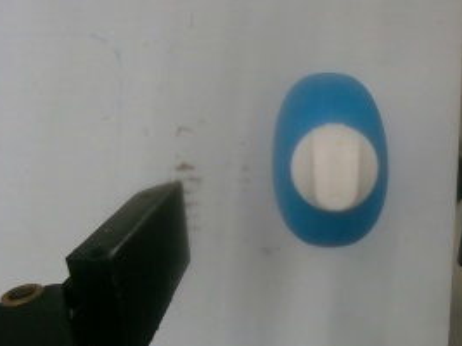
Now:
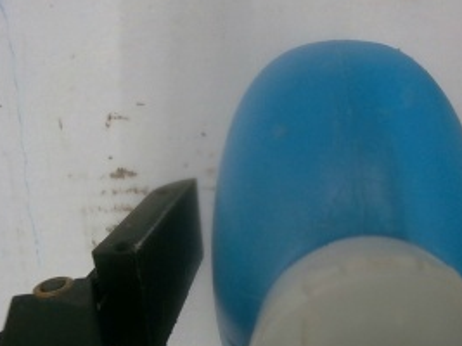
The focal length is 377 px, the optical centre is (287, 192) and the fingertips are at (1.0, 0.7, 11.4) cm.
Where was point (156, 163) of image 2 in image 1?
[208, 161]
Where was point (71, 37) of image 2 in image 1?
[160, 75]
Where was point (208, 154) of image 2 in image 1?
[245, 156]
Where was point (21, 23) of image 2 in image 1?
[129, 66]
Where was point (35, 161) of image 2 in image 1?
[125, 156]
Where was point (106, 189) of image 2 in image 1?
[171, 177]
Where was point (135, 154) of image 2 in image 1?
[194, 154]
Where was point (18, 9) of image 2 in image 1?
[129, 58]
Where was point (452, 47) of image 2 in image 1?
[408, 93]
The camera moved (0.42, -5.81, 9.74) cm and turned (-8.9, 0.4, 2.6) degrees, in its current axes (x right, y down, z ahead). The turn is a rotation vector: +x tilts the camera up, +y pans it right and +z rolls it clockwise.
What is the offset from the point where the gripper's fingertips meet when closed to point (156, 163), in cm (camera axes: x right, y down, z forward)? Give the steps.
Match in image 1: (208, 161)
Lens distortion: small
Corrected for the turn = (208, 161) rotated by (8.9, -0.4, -2.6) degrees = (201, 105)
Parallax in y = 105 − 163 = -58 px
Pixels from centre = 105 − 192 = -87 px
Depth = (focal length × move down − pixels from centre × move ahead) / parallax = (377 × (-5.81) − (-87) × 9.74) / (-58) = (-2190.37 − (-847.38)) / (-58) = -1342.99 / (-58) = 23.2 cm
Right of the camera = (x − centre x) × depth / focal length = (156 − 287) × 23.2 / 377 = -8.1 cm
Down from the camera = (y − centre y) × depth / focal length = (163 − 192) × 23.2 / 377 = -1.8 cm
Offset = (right, down, depth) − fingertips = (-8.1, -1.8, 23.2) − (1.0, 0.7, 11.4) = (-9.1, -2.5, 11.8) cm
If I closed now, would that point be between the fingertips? no
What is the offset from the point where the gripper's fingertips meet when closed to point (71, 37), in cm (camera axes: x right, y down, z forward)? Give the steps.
Match in image 1: (160, 75)
Lens distortion: small
Corrected for the turn = (160, 75) rotated by (8.9, -0.4, -2.6) degrees = (142, 13)
Parallax in x = 142 − 71 = 71 px
Pixels from centre = 142 − 287 = -145 px
Depth = (focal length × move right − pixels from centre × move ahead) / parallax = (377 × 0.42 − (-145) × 9.74) / 71 = (158.34 − (-1412.3)) / 71 = 1570.64 / 71 = 22.1 cm
Right of the camera ≈ -12.8 cm
Down from the camera ≈ -9.2 cm
Offset = (right, down, depth) − fingertips = (-12.8, -9.2, 22.1) − (1.0, 0.7, 11.4) = (-13.8, -9.9, 10.7) cm
If I closed now, would that point be between the fingertips? no
